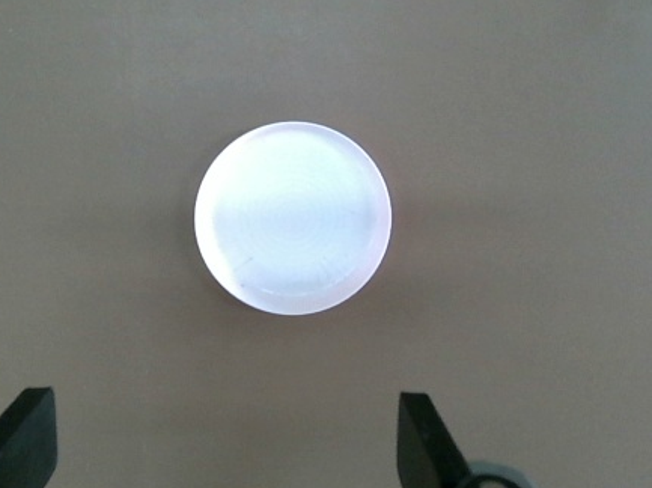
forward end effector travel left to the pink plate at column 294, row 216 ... 15.6 in
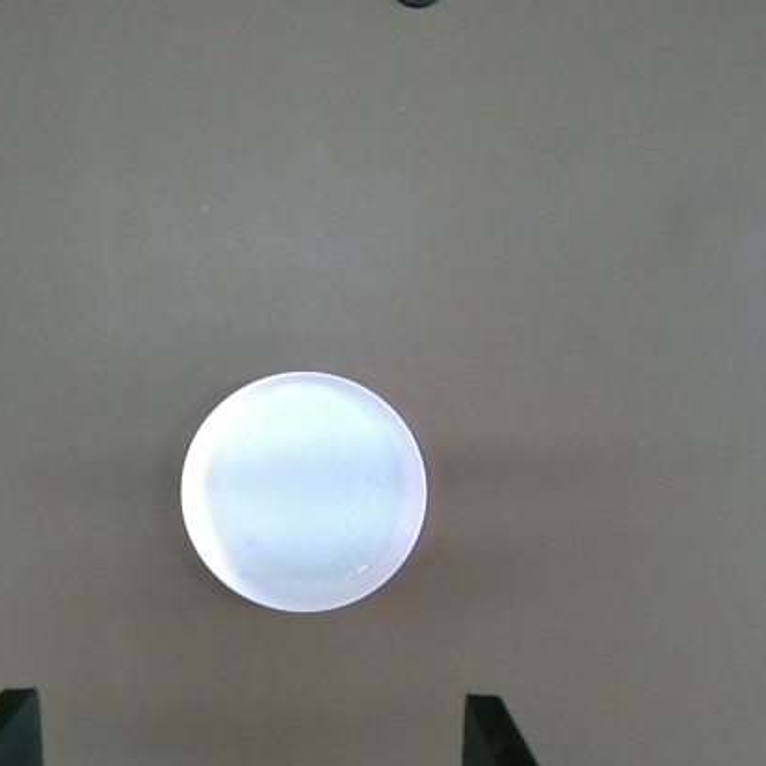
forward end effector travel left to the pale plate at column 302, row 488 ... 15.3 in
